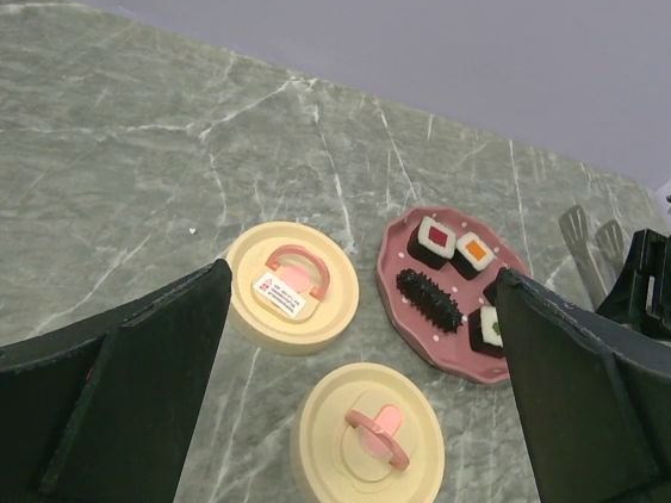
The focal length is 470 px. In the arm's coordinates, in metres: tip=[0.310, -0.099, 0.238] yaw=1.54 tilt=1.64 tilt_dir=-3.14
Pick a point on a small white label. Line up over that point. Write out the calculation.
Small white label: at (271, 287)
Where the gripper would land: (212, 464)
Offset right in the image ≈ 0.009 m
Offset up in the image ≈ 0.124 m
Image right, in the arm's axes = (cos(yaw), sin(yaw)) = (cos(1.54), sin(1.54)) = (0.031, 1.000)
Image up, in the arm's axes = (-sin(yaw), cos(yaw)) = (-1.000, 0.031)
Move = offset right × image right + offset up × image up = 0.009 × (0.031, 1.000) + 0.124 × (-1.000, 0.031) = (-0.124, 0.013) m
Goal = tip + move = (0.310, -0.099) + (-0.124, 0.013) = (0.186, -0.086) m
Length of the move = √((-0.124)² + 0.013²) = 0.125 m
Already lined up (within 0.02 m)? 0.125 ≥ 0.02, so no
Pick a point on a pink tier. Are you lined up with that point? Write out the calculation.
Pink tier: at (448, 353)
Where the gripper would land: (212, 464)
Offset right in the image ≈ 0.180 m
Offset up in the image ≈ 0.116 m
Image right, in the arm's axes = (cos(yaw), sin(yaw)) = (cos(1.54), sin(1.54)) = (0.031, 1.000)
Image up, in the arm's axes = (-sin(yaw), cos(yaw)) = (-1.000, 0.031)
Move = offset right × image right + offset up × image up = 0.180 × (0.031, 1.000) + 0.116 × (-1.000, 0.031) = (-0.110, 0.184) m
Goal = tip + move = (0.310, -0.099) + (-0.110, 0.184) = (0.200, 0.085) m
Length of the move = √((-0.110)² + 0.184²) = 0.214 m
Lined up (within 0.02 m)? 0.214 ≥ 0.02, so no
